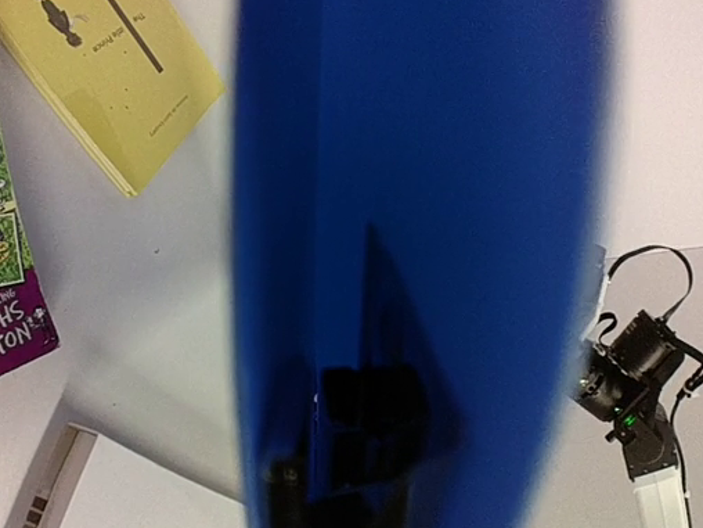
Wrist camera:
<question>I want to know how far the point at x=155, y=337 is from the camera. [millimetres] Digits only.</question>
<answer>326</answer>
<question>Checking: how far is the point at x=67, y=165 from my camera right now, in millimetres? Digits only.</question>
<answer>270</answer>
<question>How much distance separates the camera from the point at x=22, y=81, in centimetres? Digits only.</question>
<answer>23.8</answer>
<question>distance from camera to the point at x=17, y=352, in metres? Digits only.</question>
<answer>0.207</answer>
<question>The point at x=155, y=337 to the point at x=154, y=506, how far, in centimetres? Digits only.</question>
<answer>12.4</answer>
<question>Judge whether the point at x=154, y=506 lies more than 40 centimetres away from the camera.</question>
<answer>no</answer>
